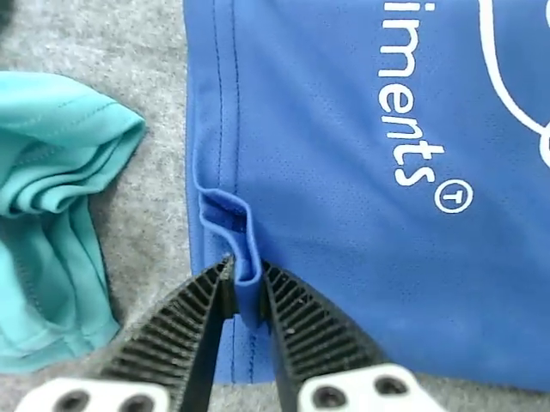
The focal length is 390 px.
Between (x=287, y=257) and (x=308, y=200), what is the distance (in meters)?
0.02

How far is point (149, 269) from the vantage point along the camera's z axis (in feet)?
0.52

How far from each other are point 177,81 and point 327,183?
0.247 feet

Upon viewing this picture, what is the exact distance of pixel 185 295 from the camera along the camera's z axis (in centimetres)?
10.8

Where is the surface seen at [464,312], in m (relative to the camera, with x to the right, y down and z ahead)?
(0.071, 0.039, 0.142)

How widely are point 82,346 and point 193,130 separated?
0.09m

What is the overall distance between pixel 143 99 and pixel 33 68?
0.05 m

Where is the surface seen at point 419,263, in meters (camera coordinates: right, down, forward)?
(0.056, 0.022, 0.144)

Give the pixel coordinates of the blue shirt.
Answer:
[361,171]

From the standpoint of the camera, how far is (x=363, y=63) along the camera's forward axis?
0.481 feet

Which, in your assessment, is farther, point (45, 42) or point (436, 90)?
point (45, 42)

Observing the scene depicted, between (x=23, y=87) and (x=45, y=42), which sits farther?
(x=45, y=42)

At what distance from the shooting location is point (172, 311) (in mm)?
101

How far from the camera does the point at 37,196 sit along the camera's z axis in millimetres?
136

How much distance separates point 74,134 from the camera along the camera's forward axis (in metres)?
0.14

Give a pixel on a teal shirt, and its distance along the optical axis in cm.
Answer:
[51,215], 15.0 cm

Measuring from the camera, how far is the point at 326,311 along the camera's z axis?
3.96 inches

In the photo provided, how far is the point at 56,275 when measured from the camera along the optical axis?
14.5 cm
